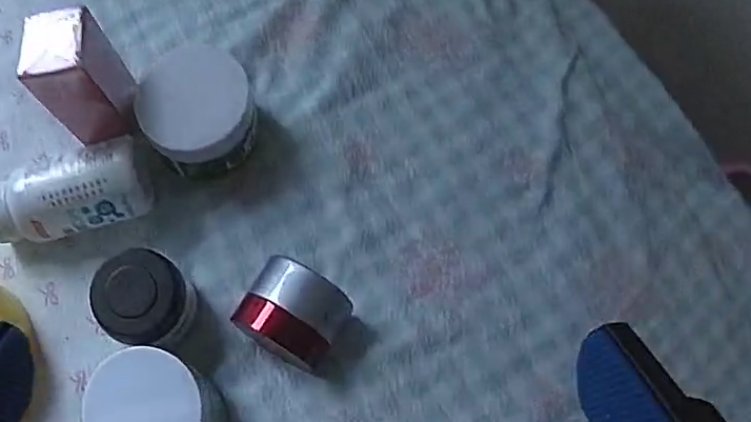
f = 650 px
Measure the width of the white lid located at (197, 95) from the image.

70 mm

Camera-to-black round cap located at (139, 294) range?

334 mm

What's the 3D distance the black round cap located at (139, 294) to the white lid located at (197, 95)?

120 mm

